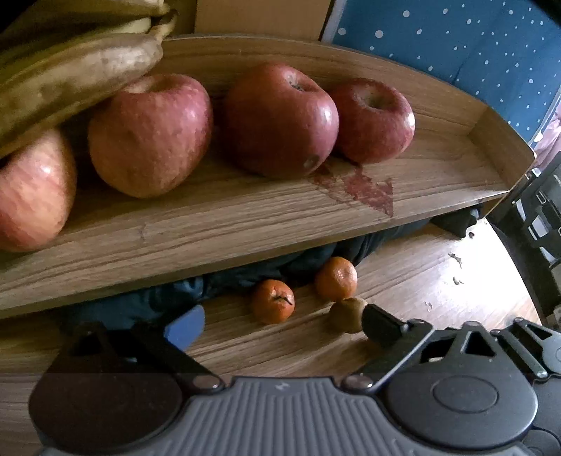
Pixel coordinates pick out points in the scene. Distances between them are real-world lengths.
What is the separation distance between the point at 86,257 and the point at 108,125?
0.204 ft

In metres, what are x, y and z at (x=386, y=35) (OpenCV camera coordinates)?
(0.083, -0.169, 0.148)

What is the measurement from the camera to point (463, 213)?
252 mm

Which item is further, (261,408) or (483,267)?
(483,267)

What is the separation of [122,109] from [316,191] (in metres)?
0.11

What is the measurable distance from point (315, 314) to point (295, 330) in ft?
0.06

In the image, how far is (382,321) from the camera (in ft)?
0.38

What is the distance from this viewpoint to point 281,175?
0.14 m

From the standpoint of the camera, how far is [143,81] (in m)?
0.09

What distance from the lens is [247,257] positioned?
124mm

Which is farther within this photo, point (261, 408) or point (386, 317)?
point (386, 317)

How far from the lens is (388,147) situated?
0.484 ft

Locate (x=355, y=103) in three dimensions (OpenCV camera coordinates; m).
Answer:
(0.044, -0.086, 0.139)

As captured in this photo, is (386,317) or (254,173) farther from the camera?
(254,173)

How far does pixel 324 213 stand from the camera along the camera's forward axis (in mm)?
145

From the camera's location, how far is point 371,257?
21.8 centimetres

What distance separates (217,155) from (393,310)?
0.17 metres
